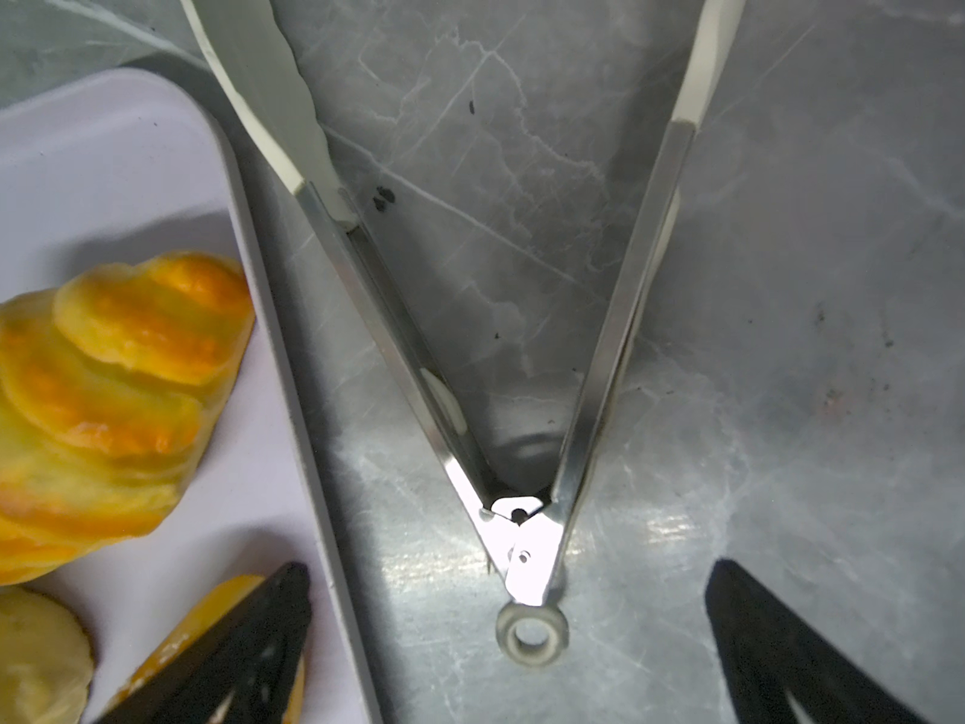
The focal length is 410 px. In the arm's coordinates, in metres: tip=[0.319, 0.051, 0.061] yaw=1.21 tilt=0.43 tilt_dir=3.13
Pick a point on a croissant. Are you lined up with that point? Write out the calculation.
Croissant: pixel (76, 408)
Spot straight below the gripper: (517, 517)
Offset right in the image ≈ -0.119 m
Offset up in the image ≈ 0.034 m
Image right, in the arm's axes = (cos(yaw), sin(yaw)) = (cos(1.21), sin(1.21)) = (0.353, 0.936)
Image up, in the arm's axes = (-sin(yaw), cos(yaw)) = (-0.936, 0.353)
Move = offset right × image right + offset up × image up = -0.119 × (0.353, 0.936) + 0.034 × (-0.936, 0.353) = (-0.074, -0.099) m
Goal = tip + move = (0.319, 0.051) + (-0.074, -0.099) = (0.245, -0.048) m
Distance to move = √((-0.074)² + (-0.099)²) = 0.124 m
Lined up (within 0.02 m)? 0.124 ≥ 0.02, so no
